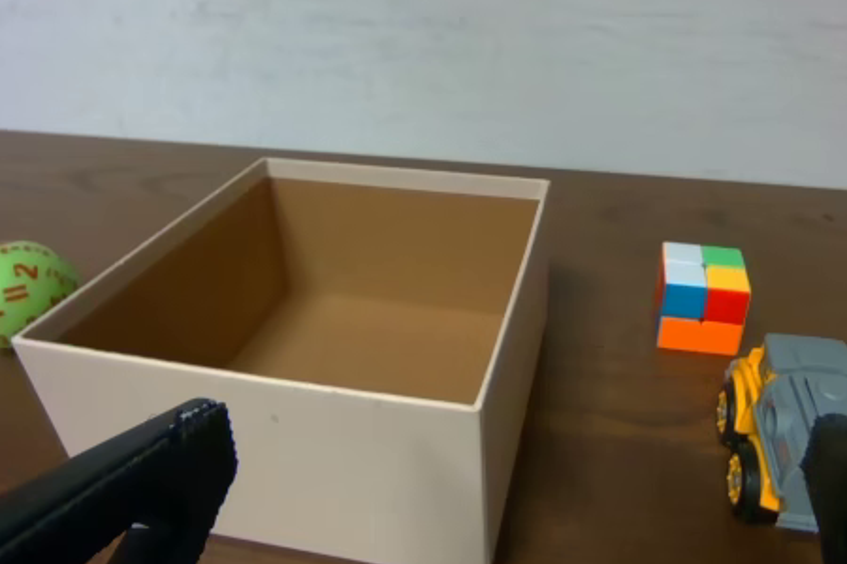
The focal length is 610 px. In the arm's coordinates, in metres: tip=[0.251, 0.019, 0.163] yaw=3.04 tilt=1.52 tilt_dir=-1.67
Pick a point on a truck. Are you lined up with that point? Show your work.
Truck: at (797, 382)
Where the gripper would land if lowered straight down: below the image
Gap right in the image ≈ 0.115 m
Gap up in the image ≈ 0.132 m
Image right, in the arm's axes = (cos(yaw), sin(yaw)) = (cos(3.04), sin(3.04)) = (-0.995, 0.101)
Image up, in the arm's axes = (-sin(yaw), cos(yaw)) = (-0.101, -0.995)
Move = gap right × image right + gap up × image up = 0.115 × (-0.995, 0.101) + 0.132 × (-0.101, -0.995) = (-0.128, -0.120) m
New position = tip + move = (0.251, 0.019) + (-0.128, -0.120) = (0.123, -0.101) m
Length of the move = √((-0.128)² + (-0.120)²) = 0.175 m
Lined up (within 0.02 m)? 0.175 ≥ 0.02, so no
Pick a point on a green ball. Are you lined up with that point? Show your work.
Green ball: at (12, 279)
Where the gripper would land if lowered straight down: below the image
Gap right in the image ≈ -0.296 m
Gap up in the image ≈ 0.228 m
Image right, in the arm's axes = (cos(yaw), sin(yaw)) = (cos(3.04), sin(3.04)) = (-0.995, 0.101)
Image up, in the arm's axes = (-sin(yaw), cos(yaw)) = (-0.101, -0.995)
Move = gap right × image right + gap up × image up = -0.296 × (-0.995, 0.101) + 0.228 × (-0.101, -0.995) = (0.271, -0.257) m
New position = tip + move = (0.251, 0.019) + (0.271, -0.257) = (0.522, -0.238) m
Length of the move = √(0.271² + (-0.257)²) = 0.373 m
Lined up (within 0.02 m)? 0.373 ≥ 0.02, so no
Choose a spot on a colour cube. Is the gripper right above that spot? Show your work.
Colour cube: at (701, 281)
Where the gripper would land if lowered straight down: below the image
Gap right in the image ≈ 0.104 m
Gap up in the image ≈ 0.237 m
Image right, in the arm's axes = (cos(yaw), sin(yaw)) = (cos(3.04), sin(3.04)) = (-0.995, 0.101)
Image up, in the arm's axes = (-sin(yaw), cos(yaw)) = (-0.101, -0.995)
Move = gap right × image right + gap up × image up = 0.104 × (-0.995, 0.101) + 0.237 × (-0.101, -0.995) = (-0.127, -0.225) m
New position = tip + move = (0.251, 0.019) + (-0.127, -0.225) = (0.124, -0.206) m
Length of the move = √((-0.127)² + (-0.225)²) = 0.258 m
Lined up (within 0.02 m)? 0.258 ≥ 0.02, so no
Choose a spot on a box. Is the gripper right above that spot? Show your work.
Box: at (328, 303)
Where the gripper would land if lowered straight down: below the image
Gap right in the image ≈ -0.136 m
Gap up in the image ≈ 0.282 m
Image right, in the arm's axes = (cos(yaw), sin(yaw)) = (cos(3.04), sin(3.04)) = (-0.995, 0.101)
Image up, in the arm's axes = (-sin(yaw), cos(yaw)) = (-0.101, -0.995)
Move = gap right × image right + gap up × image up = -0.136 × (-0.995, 0.101) + 0.282 × (-0.101, -0.995) = (0.107, -0.294) m
New position = tip + move = (0.251, 0.019) + (0.107, -0.294) = (0.358, -0.275) m
Length of the move = √(0.107² + (-0.294)²) = 0.313 m
Lined up (within 0.02 m)? 0.313 ≥ 0.02, so no
